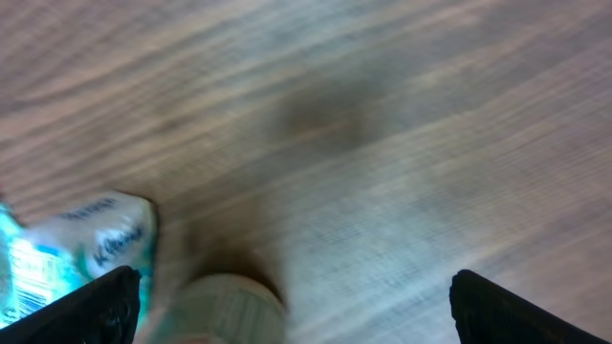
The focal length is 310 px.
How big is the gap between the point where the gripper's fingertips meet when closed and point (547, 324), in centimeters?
5.9

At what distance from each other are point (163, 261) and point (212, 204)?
1.73 inches

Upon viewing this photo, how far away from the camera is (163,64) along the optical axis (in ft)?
0.461

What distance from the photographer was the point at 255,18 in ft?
0.444

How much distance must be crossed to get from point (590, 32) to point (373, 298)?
0.530 ft

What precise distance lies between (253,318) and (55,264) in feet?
0.265

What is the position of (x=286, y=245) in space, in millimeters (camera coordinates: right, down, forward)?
(-9, 39, 162)

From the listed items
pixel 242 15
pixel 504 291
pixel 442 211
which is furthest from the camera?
pixel 442 211

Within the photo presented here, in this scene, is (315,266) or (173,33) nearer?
(173,33)

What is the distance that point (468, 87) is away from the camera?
5.58 inches

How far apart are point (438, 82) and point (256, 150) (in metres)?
0.090

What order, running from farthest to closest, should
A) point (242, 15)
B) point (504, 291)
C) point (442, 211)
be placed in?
point (442, 211)
point (242, 15)
point (504, 291)

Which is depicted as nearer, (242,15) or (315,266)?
(242,15)

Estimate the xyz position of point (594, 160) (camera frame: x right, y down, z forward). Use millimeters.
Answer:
(142, -5, 149)

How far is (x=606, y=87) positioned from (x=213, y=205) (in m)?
0.193

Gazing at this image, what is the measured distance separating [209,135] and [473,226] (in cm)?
14.1

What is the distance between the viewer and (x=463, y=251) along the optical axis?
16.2cm

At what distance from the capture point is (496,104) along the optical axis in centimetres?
14.3

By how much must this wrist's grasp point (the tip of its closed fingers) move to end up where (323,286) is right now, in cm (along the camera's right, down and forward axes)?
(1.1, 2.8, 7.3)

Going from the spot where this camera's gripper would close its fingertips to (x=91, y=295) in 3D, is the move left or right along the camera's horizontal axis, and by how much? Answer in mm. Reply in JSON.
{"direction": "left", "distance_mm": 51}

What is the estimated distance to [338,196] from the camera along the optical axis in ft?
0.510

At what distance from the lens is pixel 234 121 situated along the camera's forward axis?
0.481 feet

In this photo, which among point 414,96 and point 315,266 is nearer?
point 414,96

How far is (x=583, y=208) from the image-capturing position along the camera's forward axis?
156mm

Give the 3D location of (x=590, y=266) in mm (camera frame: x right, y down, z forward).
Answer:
(153, 51, 164)

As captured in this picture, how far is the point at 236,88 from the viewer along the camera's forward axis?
0.469 ft

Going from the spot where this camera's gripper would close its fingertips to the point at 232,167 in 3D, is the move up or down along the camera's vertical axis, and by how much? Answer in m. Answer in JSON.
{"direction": "up", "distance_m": 0.036}
